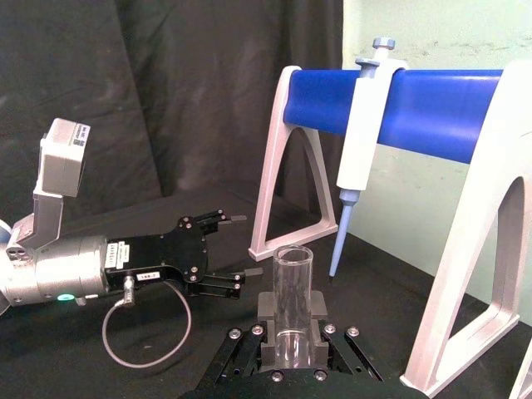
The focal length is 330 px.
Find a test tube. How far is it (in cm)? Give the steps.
Location: (298, 276)
Edge pixels: (275, 306), (310, 306)
Apparent span = 310 − 275 = 35 px
Actual span ≈ 1.5 cm
Depth = focal length × actual span ÷ apparent span = 330 × 1.5 ÷ 35 = 14.1 cm
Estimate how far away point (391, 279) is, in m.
0.454
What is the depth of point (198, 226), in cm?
36.3
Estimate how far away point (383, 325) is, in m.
0.384
